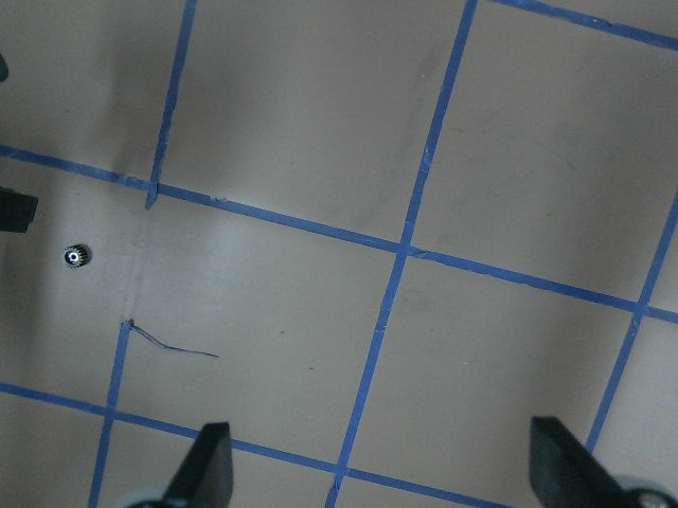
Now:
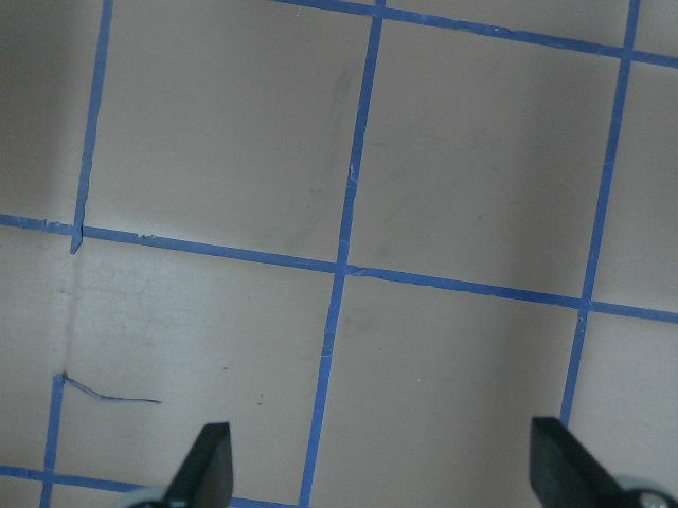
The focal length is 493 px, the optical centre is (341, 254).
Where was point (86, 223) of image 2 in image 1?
[162, 181]
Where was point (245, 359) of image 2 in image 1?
[302, 326]
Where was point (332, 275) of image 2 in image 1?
[393, 255]
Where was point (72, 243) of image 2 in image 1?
[147, 199]
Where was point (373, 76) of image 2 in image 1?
[460, 59]
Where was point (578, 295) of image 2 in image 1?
[636, 299]
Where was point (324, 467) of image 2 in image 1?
[366, 433]
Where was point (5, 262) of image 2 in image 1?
[82, 211]
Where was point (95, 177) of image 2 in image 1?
[174, 136]
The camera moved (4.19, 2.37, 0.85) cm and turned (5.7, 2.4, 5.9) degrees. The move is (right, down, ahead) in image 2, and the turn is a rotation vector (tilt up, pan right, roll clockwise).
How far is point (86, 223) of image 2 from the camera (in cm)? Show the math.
Match in image 1: (162, 181)
Lens distortion: small
With the camera's turn undone = (162, 181) rotated by (-5.7, -2.4, -5.9) degrees = (136, 250)
Shift in x = 136 - 86 = 50 px
Pixels from centre = 136 - 341 = -205 px
Depth = (focal length * move right - pixels from centre * move ahead) / shift = (493 * 4.19 - (-205) * 0.85) / 50 = (2065.67 - (-174.25)) / 50 = 2239.92 / 50 = 44.8 cm
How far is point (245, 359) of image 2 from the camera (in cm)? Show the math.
Match in image 1: (302, 326)
Lens distortion: small
With the camera's turn undone = (302, 326) rotated by (-5.7, -2.4, -5.9) degrees = (291, 382)
Shift in x = 291 - 245 = 46 px
Pixels from centre = 291 - 341 = -50 px
Depth = (focal length * move right - pixels from centre * move ahead) / shift = (493 * 4.19 - (-50) * 0.85) / 46 = (2065.67 - (-42.5)) / 46 = 2108.17 / 46 = 45.8 cm
